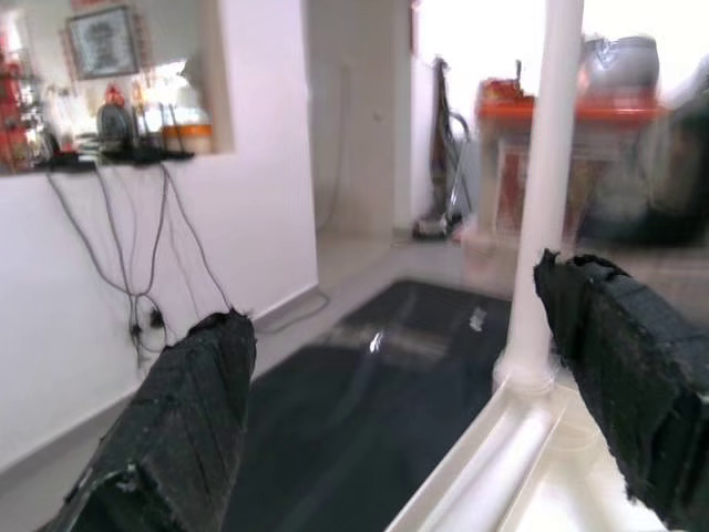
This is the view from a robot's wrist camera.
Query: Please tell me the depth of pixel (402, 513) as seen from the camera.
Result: 0.284 meters
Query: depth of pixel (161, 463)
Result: 0.061 meters
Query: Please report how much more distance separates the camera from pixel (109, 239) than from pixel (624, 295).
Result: 1.078 meters
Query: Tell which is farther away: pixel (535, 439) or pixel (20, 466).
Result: Pixel (20, 466)
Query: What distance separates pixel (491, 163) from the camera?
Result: 0.912 meters
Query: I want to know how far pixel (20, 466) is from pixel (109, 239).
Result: 0.565 meters
